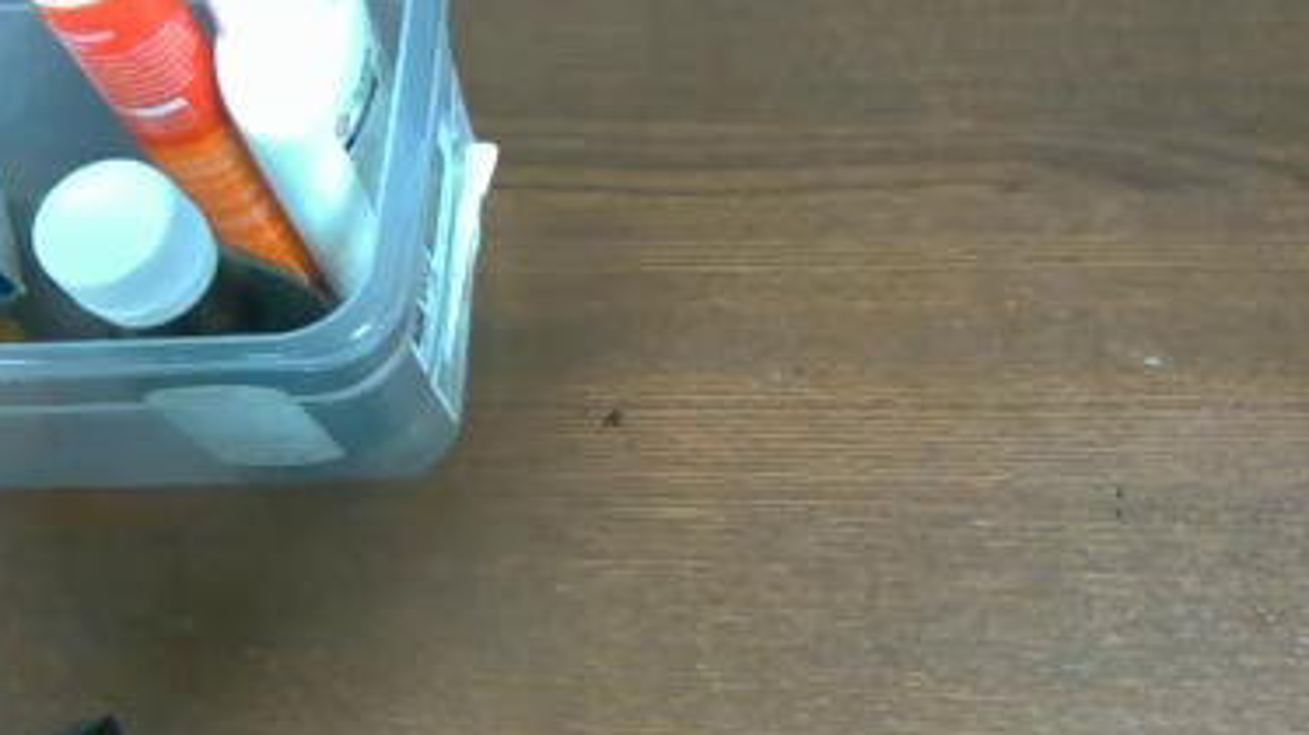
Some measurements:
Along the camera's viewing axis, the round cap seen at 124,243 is 9 in out.
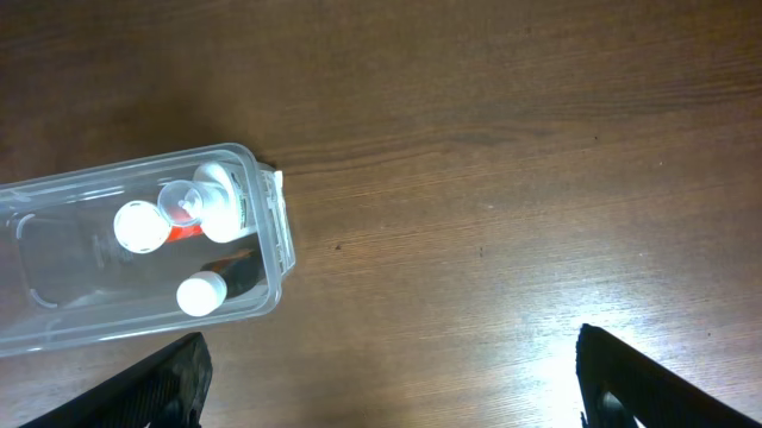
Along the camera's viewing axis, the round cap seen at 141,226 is 10 in out.
